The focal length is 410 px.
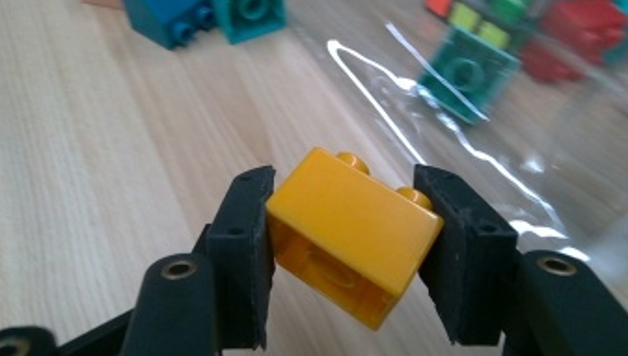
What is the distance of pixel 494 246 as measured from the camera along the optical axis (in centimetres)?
7.1

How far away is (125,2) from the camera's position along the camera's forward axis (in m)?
0.190

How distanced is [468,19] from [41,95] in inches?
8.23

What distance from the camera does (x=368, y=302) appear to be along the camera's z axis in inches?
3.27

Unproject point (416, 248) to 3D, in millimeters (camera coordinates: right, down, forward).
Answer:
(20, 14, 78)

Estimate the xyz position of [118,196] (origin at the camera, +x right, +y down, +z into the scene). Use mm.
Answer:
(-75, 7, 155)

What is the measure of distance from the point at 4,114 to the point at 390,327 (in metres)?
0.181

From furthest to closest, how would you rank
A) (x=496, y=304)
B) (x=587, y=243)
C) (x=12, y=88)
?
(x=12, y=88) > (x=587, y=243) > (x=496, y=304)

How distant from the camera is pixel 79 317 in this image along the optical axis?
0.431ft

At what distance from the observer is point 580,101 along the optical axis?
197 millimetres

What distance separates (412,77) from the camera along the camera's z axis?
0.652 feet

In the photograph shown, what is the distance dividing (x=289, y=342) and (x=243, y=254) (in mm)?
72

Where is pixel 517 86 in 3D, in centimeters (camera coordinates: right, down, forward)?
(10.0, -4.5, 20.0)

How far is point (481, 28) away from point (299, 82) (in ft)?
0.322

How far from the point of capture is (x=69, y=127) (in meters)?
0.171

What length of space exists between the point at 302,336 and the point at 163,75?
13.4 centimetres

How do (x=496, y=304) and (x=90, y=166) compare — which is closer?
(x=496, y=304)

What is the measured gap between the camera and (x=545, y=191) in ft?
0.552

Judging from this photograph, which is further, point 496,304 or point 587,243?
point 587,243

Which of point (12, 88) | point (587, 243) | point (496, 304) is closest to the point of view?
point (496, 304)

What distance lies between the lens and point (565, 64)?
19.4 cm

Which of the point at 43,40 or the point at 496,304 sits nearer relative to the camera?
the point at 496,304
